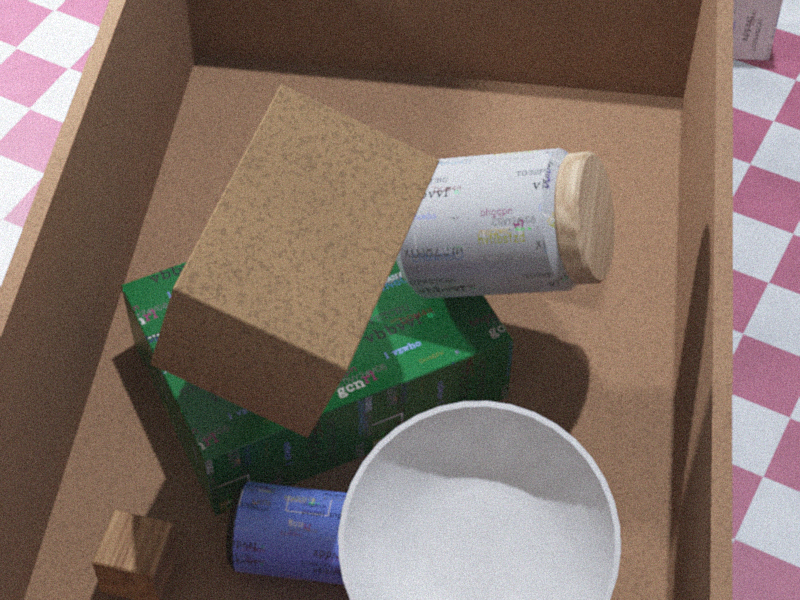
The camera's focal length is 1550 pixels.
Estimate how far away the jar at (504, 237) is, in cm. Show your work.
Physical span ≈ 8.3 cm
Endpoints: (500, 154), (508, 293)
Span in the image = √((508 − 500)² + (293 − 154)²) = 139 px
Distance from the camera = focal length × physical span / span in the image = 1550 × 8.3 / 139 = 92.6 cm
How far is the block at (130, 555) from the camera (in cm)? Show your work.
Physical span ≈ 4.8 cm
Endpoints: (98, 548), (174, 566)
Span in the image = √((174 − 98)² + (566 − 548)²) = 78 px
Distance from the camera = focal length × physical span / span in the image = 1550 × 4.8 / 78 = 95.4 cm
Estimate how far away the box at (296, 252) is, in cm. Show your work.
Physical span ≈ 16.8 cm
Endpoints: (226, 399), (359, 122)
Span in the image = √((359 − 226)² + (399 − 122)²) = 307 px
Distance from the camera = focal length × physical span / span in the image = 1550 × 16.8 / 307 = 84.8 cm
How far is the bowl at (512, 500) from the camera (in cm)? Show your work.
Physical span ≈ 14.6 cm
Endpoints: (345, 500), (613, 500)
Span in the image = 613 − 345 = 268 px
Distance from the camera = focal length × physical span / span in the image = 1550 × 14.6 / 268 = 84.4 cm
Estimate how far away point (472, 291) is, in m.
0.936
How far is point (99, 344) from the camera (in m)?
1.025
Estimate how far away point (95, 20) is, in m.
1.246
